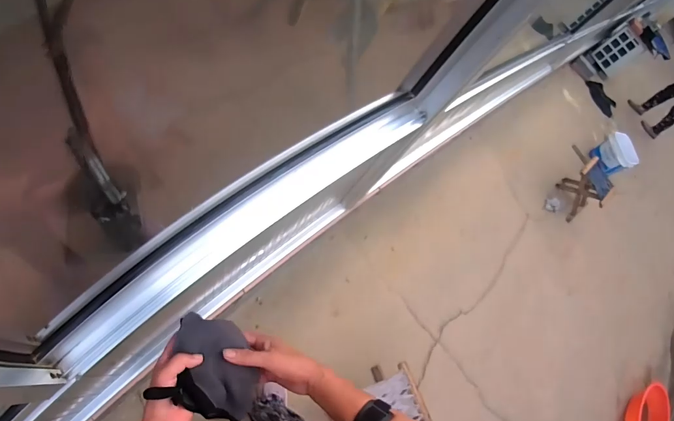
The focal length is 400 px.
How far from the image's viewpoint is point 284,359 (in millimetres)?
463

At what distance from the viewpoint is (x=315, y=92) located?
4.986 ft

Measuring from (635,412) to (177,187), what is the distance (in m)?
2.783

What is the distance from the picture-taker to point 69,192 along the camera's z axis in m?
0.941

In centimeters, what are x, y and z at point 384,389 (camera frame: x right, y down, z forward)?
(14.0, 53.8, 112.4)

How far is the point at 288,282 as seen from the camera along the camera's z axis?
1.433 m

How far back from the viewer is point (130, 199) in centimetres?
117.9

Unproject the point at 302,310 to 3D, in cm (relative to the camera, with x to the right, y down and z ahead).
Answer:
(-12.5, 35.4, 140.6)

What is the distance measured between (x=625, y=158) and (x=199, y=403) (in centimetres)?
294.4

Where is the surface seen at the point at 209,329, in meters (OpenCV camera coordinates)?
(-0.157, 0.141, 0.458)

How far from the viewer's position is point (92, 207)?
1.034m

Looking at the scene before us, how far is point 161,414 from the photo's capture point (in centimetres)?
38.3

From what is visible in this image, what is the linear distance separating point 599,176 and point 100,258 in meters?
2.465

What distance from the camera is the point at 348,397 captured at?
45.7cm

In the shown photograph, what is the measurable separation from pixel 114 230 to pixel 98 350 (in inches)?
28.88

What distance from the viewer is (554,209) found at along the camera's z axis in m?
2.129

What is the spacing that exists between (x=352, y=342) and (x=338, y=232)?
419mm
